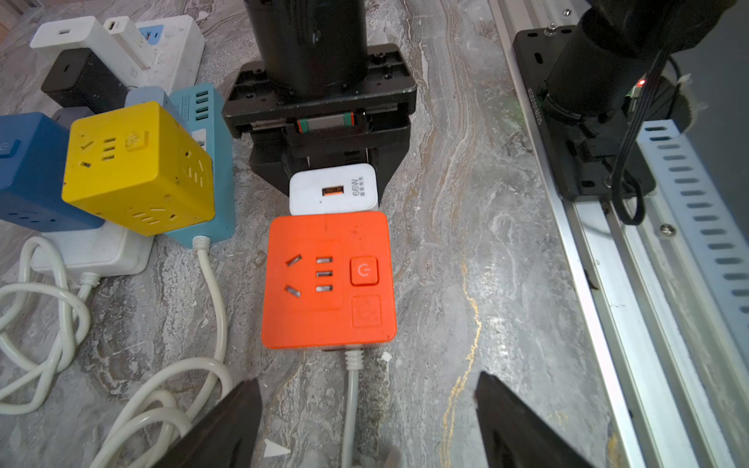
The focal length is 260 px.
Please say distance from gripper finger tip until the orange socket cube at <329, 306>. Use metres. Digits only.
0.042
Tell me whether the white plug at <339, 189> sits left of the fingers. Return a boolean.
true
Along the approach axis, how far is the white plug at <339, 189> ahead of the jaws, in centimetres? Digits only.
8.3
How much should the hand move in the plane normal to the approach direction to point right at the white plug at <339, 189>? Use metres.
0.016 to the left, 0.044 up
